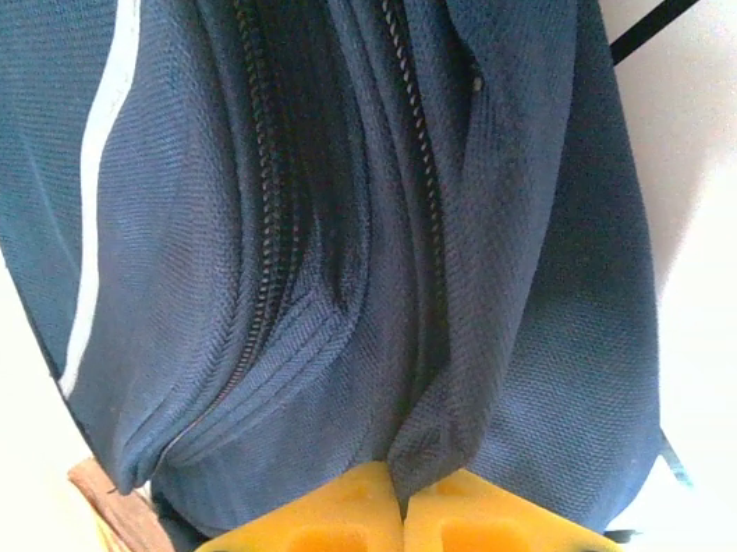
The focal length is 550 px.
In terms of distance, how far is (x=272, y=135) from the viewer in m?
0.101

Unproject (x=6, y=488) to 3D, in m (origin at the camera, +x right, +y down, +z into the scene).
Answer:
(-0.441, 0.259, 0.676)

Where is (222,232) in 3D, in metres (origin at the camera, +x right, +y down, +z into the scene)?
(-0.027, -0.008, 0.102)

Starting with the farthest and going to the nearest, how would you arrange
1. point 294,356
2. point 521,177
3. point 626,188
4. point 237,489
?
1. point 237,489
2. point 294,356
3. point 626,188
4. point 521,177

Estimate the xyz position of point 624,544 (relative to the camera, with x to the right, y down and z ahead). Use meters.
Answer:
(0.065, 0.068, 0.134)

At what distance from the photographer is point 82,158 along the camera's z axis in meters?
0.157

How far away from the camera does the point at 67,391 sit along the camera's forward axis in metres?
0.227

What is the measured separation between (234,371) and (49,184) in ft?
0.340

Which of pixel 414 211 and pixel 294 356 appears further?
pixel 294 356

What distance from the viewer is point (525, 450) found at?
4.37 inches

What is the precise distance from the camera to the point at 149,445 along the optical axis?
16.9cm

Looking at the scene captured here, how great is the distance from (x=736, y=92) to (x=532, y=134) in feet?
0.143

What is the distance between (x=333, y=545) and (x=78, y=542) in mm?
772

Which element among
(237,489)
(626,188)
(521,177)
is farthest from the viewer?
(237,489)

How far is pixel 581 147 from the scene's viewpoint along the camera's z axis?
99 millimetres

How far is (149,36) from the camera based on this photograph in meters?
0.100

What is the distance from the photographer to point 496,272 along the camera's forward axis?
0.259ft

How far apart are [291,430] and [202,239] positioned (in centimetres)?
5.8

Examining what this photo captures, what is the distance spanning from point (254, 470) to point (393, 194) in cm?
10.2

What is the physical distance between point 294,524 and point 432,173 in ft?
0.186

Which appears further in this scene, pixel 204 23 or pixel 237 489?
pixel 237 489

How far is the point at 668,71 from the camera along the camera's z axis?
99 mm

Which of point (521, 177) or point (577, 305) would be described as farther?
point (577, 305)
